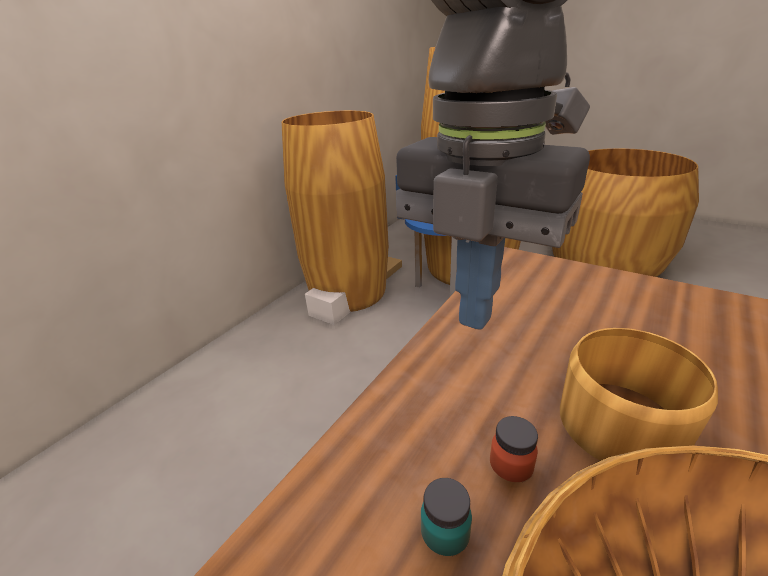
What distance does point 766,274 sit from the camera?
2.275 m

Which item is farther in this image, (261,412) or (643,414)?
(261,412)

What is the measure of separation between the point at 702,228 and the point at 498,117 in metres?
3.422

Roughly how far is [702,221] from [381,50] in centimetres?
257.3

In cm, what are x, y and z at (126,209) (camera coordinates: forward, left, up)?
(154.2, 98.4, 30.0)

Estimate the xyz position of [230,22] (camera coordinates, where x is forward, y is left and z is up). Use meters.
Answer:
(1.702, 0.647, 1.120)

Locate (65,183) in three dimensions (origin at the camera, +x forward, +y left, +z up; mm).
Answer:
(1362, 1075, 353)

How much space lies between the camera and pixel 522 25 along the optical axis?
0.629 feet

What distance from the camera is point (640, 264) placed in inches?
85.37

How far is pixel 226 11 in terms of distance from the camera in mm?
1676

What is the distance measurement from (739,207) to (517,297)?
9.792 ft

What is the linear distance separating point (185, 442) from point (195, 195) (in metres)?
1.016

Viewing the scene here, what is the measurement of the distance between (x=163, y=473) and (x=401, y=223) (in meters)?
2.333

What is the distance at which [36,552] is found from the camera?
1.193m

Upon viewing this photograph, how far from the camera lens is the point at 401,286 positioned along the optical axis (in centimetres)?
238.2

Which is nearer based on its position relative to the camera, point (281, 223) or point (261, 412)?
point (261, 412)

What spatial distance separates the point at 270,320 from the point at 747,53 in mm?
3249

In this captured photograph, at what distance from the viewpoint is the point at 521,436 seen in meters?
0.492

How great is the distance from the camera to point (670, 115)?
2785mm

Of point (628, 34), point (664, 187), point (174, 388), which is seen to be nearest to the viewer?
point (174, 388)

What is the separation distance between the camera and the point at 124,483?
137.2cm

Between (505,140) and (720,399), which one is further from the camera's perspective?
(720,399)

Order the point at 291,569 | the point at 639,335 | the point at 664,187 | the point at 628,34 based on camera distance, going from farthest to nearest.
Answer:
1. the point at 628,34
2. the point at 664,187
3. the point at 639,335
4. the point at 291,569
